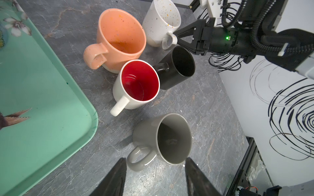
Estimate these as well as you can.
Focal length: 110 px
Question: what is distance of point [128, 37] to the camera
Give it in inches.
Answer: 9.5

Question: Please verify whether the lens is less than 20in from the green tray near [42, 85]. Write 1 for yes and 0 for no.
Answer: 1

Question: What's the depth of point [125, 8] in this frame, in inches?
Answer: 13.3

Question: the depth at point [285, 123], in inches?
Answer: 18.6

